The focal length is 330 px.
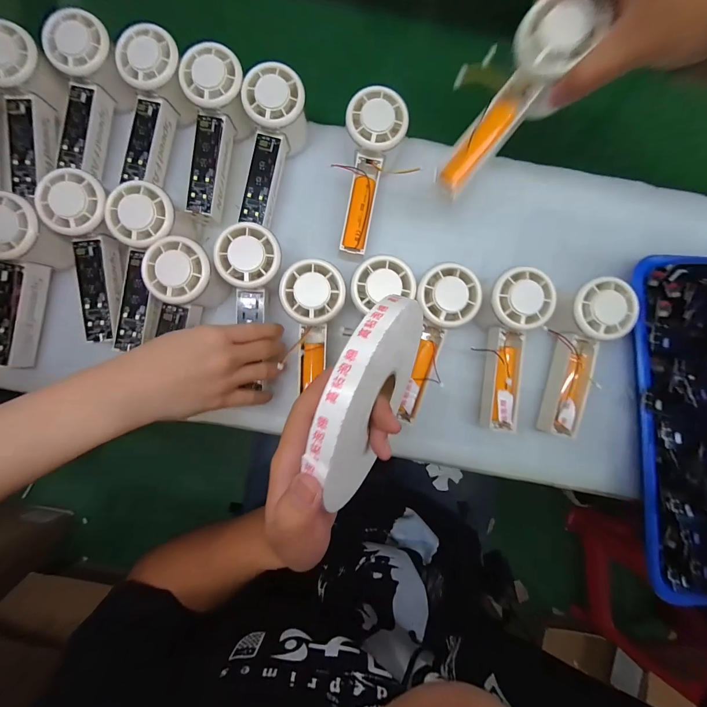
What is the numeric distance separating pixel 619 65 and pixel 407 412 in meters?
0.285

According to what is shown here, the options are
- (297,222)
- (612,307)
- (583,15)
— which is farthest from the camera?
(297,222)

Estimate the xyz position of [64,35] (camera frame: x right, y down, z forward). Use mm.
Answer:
(-260, -286, 294)

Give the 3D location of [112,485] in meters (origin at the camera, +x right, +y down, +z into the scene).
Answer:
(-0.774, 0.423, 1.050)

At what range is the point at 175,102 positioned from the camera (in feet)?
1.073

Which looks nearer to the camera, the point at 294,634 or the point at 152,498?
the point at 294,634

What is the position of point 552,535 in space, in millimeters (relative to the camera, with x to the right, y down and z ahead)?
(657, 601, 1081)

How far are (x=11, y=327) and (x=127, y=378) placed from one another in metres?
0.188

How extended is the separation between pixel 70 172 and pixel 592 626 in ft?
4.944

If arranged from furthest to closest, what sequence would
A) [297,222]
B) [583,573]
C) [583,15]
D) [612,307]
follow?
[583,573], [297,222], [612,307], [583,15]

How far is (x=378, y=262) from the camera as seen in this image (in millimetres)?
290

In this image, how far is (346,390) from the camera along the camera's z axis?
0.159 m

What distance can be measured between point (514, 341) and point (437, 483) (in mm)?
291

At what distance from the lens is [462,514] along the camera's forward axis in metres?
0.502

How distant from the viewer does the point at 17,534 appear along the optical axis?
82.2 centimetres

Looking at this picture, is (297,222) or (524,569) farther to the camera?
(524,569)

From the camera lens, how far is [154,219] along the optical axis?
28.5 cm

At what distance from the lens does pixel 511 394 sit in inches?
12.27

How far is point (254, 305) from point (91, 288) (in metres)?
0.147

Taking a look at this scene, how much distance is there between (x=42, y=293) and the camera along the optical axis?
317mm

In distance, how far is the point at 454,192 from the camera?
0.279 metres

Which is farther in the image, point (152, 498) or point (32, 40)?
point (152, 498)

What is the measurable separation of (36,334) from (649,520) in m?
0.612
